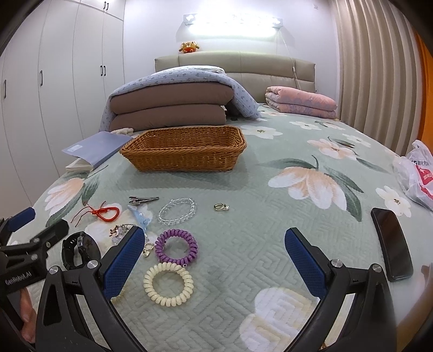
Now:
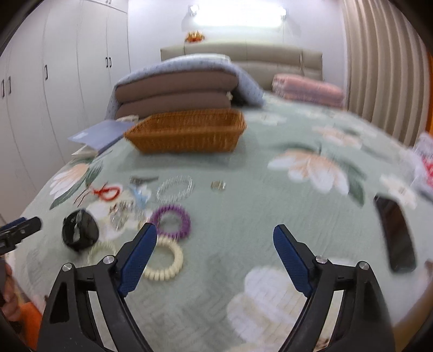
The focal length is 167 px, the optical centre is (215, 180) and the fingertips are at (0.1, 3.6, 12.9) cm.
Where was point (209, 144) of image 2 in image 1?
[209, 163]
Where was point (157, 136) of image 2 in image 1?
[155, 153]
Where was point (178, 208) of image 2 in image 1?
[183, 232]
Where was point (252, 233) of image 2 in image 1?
[259, 255]
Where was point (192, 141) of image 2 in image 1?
[191, 159]
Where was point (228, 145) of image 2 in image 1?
[228, 163]
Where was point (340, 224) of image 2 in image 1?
[341, 239]
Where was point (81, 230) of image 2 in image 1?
[83, 253]
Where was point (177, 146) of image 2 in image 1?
[176, 164]
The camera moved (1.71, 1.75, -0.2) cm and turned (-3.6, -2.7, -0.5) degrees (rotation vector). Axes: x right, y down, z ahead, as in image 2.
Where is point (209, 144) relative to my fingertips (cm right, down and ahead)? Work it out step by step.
Same point in image 1: (209, 163)
Lens distortion: small
With the camera's turn undone = (209, 163) rotated by (3.6, 2.7, 0.5) degrees = (217, 152)
Disparity in x = 217 - 209 = 8 px, too small to triangulate
Depth ~ 33.9 cm
Right of the camera = (x - centre x) * depth / focal length = (209 - 215) * 33.9 / 167 = -1.2 cm
Down from the camera = (y - centre y) * depth / focal length = (144 - 180) * 33.9 / 167 = -7.3 cm
Offset = (right, down, depth) - fingertips = (-1.2, -7.3, 33.9) - (0.1, 3.6, 12.9) = (-1.3, -10.9, 21.0) cm
Between the fingers? no
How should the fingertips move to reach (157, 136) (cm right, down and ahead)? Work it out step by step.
Same point in image 1: (155, 153)
Lens distortion: small
With the camera's turn undone = (155, 153) rotated by (3.6, 2.7, 0.5) degrees = (163, 142)
Disparity in x = 163 - 157 = 6 px, too small to triangulate
Depth ~ 32.2 cm
Right of the camera ~ -12.0 cm
Down from the camera ~ -9.0 cm
Offset = (right, down, depth) - fingertips = (-12.0, -9.0, 32.2) - (0.1, 3.6, 12.9) = (-12.1, -12.6, 19.3) cm
Between the fingers? no
